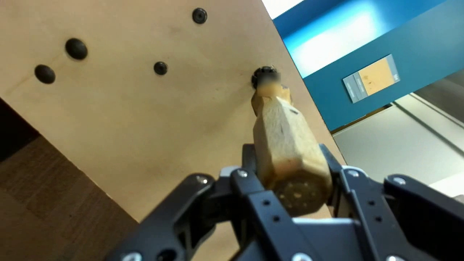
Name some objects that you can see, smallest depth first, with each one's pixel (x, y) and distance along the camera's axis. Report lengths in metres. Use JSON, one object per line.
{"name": "black round screw", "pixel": [199, 15], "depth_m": 0.253}
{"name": "black round screw", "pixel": [75, 47], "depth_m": 0.269}
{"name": "black round screw", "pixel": [160, 67], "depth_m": 0.278}
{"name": "black round screw", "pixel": [43, 73], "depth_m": 0.282}
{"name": "blue cabinet", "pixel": [425, 38], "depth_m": 1.866}

